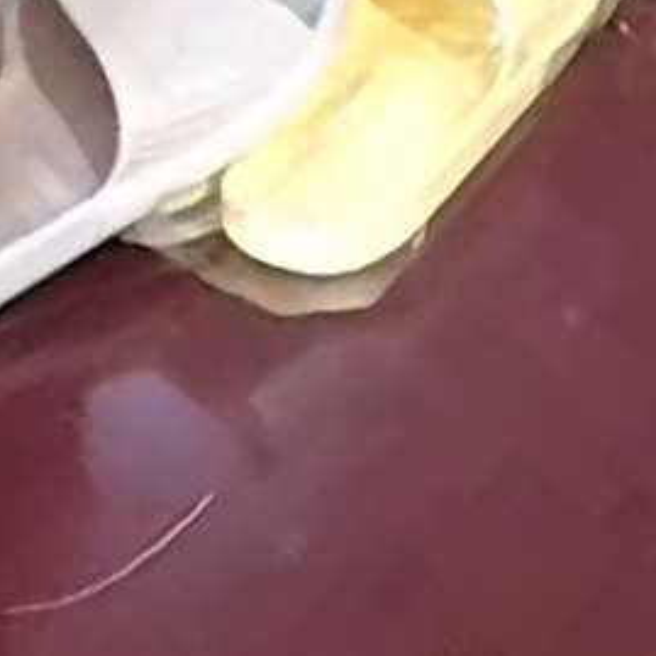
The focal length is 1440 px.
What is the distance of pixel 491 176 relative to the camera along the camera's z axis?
23.40 inches

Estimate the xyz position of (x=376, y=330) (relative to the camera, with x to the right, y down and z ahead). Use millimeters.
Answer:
(19, 1, 557)

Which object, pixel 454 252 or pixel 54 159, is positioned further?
pixel 54 159

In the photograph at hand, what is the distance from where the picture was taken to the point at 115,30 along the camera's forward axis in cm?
58.0

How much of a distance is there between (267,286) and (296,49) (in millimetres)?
99

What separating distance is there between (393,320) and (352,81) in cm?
10.4

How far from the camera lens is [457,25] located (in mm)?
640

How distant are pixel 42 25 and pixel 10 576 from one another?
22.9cm

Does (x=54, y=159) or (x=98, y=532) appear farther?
(x=54, y=159)

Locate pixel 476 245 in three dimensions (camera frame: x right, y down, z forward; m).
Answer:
(0.059, -0.033, 0.569)

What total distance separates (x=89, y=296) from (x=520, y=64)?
8.11 inches

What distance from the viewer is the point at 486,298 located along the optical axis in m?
0.557

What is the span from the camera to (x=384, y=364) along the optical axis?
21.71 inches

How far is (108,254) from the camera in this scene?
580 millimetres

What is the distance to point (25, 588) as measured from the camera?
53.8cm

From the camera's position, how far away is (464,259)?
565mm

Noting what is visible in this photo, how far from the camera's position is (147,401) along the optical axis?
1.807 feet

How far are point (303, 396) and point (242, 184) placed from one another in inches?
3.81

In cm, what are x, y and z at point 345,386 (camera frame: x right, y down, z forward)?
(0.7, 2.2, 54.9)

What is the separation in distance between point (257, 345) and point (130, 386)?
0.050 m

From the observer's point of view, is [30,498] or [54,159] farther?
[54,159]
